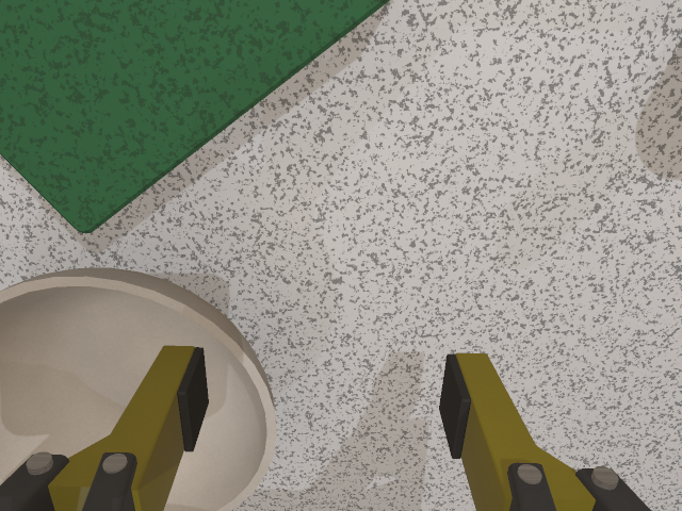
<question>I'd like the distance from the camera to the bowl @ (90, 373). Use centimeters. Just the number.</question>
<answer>19</answer>
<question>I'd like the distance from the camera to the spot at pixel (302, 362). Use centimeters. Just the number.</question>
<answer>19</answer>
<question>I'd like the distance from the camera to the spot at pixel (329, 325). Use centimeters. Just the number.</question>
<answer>18</answer>
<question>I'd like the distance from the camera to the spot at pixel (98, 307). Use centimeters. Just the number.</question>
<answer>18</answer>
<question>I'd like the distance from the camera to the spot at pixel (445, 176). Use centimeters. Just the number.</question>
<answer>16</answer>
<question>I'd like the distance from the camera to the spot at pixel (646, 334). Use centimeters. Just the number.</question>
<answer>18</answer>
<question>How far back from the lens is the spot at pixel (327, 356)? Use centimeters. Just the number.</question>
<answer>19</answer>
